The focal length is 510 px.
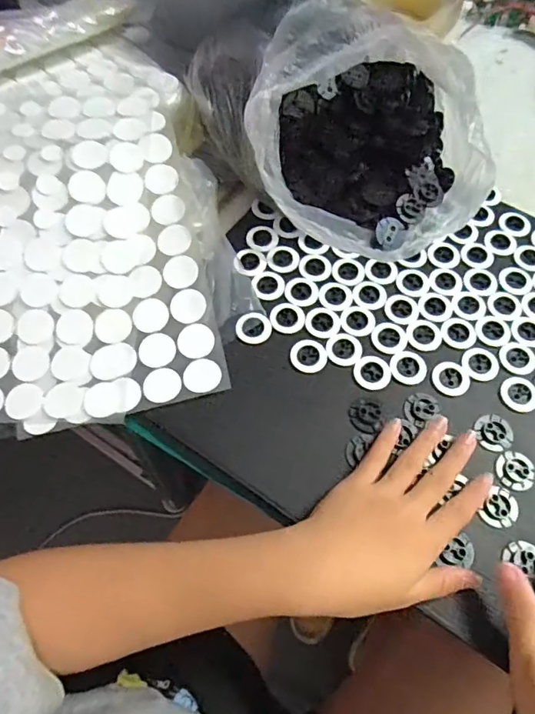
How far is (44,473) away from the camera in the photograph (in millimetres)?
1168

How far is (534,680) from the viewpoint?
10.99 inches

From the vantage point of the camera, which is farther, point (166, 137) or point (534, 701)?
point (166, 137)

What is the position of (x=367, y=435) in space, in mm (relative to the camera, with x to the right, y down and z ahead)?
(73, 57, 372)

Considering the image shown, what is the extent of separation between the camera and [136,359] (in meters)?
0.40

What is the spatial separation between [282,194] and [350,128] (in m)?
0.11

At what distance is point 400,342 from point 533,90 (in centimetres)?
37.6

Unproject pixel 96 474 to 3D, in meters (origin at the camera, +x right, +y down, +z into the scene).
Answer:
(-0.407, 0.279, 1.213)

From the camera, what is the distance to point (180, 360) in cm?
39.4

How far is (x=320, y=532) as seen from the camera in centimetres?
30.9

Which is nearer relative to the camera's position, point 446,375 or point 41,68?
point 446,375

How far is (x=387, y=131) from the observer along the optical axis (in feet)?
1.51

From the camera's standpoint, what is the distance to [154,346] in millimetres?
399

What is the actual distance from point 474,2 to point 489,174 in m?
0.37

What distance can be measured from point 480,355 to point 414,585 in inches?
7.37

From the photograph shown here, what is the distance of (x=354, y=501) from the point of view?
32.4cm

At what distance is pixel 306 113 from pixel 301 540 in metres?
0.35

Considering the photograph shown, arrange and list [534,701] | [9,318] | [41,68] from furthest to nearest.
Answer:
[41,68] → [9,318] → [534,701]

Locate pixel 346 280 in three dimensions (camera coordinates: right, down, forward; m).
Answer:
(0.067, -0.065, 0.434)

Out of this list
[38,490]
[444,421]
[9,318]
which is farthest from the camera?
[38,490]

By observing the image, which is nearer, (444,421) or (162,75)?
(444,421)

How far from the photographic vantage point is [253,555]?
0.31 m

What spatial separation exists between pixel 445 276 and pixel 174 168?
0.25 metres
